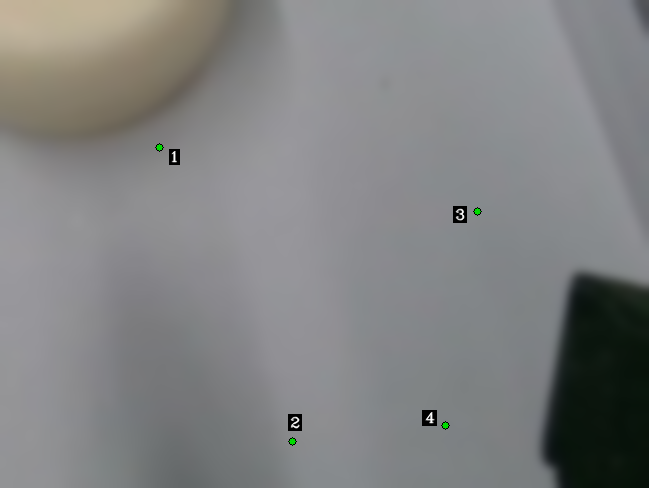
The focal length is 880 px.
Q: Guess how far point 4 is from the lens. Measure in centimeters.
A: 17.0 centimeters
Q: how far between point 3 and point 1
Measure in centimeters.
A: 6.4 centimeters
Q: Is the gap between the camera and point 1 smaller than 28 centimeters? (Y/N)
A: Y
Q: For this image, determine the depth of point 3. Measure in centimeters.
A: 18.3 centimeters
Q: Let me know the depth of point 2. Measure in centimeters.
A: 16.5 centimeters
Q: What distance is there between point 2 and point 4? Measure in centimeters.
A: 2.8 centimeters
